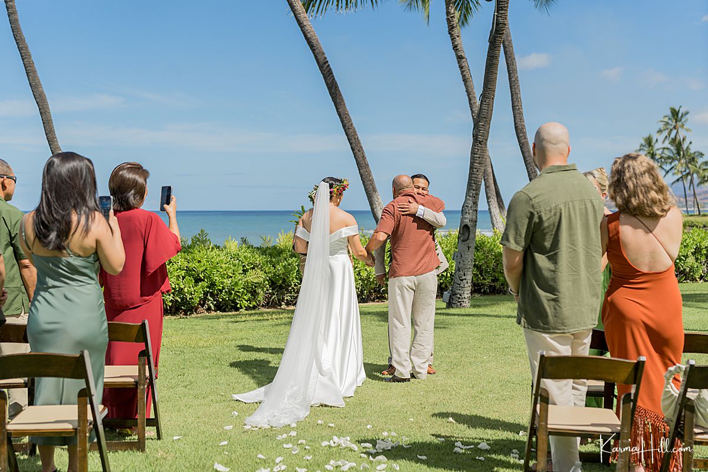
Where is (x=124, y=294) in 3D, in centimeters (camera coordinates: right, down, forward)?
(-190, 49, 546)

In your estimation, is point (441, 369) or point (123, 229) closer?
point (123, 229)

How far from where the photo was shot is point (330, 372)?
670 cm

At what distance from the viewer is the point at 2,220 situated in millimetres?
5379

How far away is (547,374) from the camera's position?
3.54 meters

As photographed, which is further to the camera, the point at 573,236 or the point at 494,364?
the point at 494,364

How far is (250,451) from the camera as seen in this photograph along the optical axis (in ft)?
16.1

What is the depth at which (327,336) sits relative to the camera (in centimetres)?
704

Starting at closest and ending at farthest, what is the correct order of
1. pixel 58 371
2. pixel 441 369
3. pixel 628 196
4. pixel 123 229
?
pixel 58 371 → pixel 628 196 → pixel 123 229 → pixel 441 369

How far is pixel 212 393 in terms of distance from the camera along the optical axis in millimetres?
6875

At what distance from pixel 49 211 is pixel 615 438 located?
13.2 feet

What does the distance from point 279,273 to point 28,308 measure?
8.15 metres

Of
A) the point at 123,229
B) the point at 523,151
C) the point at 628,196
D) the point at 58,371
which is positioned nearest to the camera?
the point at 58,371

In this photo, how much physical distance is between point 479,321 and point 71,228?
8.58 meters

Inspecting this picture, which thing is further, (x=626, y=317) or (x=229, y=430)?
(x=229, y=430)

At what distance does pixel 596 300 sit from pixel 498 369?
387 cm

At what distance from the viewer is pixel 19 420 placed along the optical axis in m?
3.59

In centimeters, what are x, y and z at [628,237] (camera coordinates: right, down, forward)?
(171, 1, 411)

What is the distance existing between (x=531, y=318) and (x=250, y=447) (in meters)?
2.36

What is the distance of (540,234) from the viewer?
4.02 metres

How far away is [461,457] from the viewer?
476 centimetres

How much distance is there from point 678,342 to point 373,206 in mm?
10313

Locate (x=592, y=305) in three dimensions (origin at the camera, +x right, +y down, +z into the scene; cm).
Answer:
(147, 43, 407)
